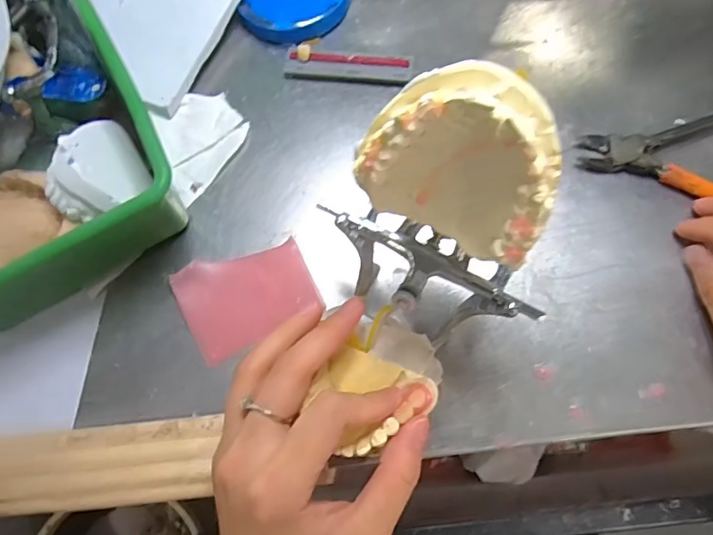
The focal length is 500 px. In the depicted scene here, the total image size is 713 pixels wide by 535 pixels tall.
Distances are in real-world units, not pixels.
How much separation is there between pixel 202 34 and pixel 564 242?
262mm

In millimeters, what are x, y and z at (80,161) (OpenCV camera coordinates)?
(-142, -54, 259)

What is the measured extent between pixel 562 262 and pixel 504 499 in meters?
0.20

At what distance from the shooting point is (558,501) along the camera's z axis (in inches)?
14.72

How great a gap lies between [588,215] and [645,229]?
0.110 feet

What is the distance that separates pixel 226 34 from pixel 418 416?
0.28 m

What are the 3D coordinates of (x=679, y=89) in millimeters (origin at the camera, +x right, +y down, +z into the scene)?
(204, -112, 316)

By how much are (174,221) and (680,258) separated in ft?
0.95

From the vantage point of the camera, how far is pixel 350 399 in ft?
0.71

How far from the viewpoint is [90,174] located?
260 millimetres

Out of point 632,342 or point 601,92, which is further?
point 601,92

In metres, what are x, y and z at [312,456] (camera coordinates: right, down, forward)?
(-0.018, 0.076, 0.202)

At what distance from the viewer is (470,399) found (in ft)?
0.89

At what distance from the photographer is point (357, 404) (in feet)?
0.72

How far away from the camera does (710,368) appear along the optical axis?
26.7 cm

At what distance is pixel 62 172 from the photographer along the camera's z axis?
10.16 inches

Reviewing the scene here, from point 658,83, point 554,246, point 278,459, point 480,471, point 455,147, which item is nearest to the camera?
point 455,147

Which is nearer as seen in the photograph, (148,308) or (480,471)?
(148,308)

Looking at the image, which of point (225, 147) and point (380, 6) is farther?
point (380, 6)

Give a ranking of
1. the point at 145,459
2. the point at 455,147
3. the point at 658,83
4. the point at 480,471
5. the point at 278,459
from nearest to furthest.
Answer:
the point at 455,147 → the point at 278,459 → the point at 145,459 → the point at 658,83 → the point at 480,471

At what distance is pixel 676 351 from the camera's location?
27.2cm

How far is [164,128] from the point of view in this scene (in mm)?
318

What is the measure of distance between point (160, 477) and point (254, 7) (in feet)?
0.98
